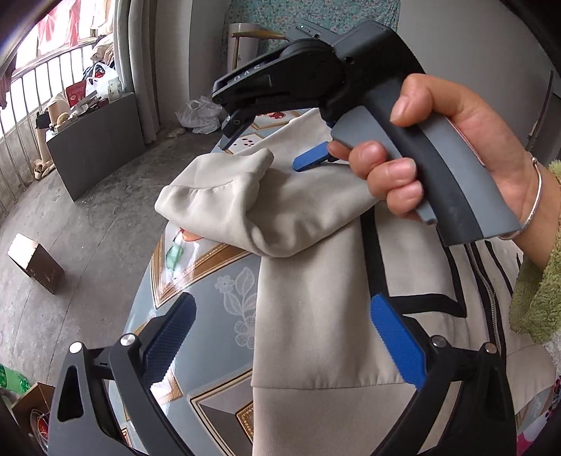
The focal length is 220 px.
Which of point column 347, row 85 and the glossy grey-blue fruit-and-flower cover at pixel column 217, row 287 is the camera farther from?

glossy grey-blue fruit-and-flower cover at pixel column 217, row 287

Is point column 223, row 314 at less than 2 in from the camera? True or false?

false

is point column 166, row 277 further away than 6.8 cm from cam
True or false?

true

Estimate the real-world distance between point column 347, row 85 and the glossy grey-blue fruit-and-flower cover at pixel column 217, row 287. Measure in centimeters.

15.5

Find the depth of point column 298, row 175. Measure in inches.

7.5

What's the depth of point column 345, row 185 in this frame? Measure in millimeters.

179

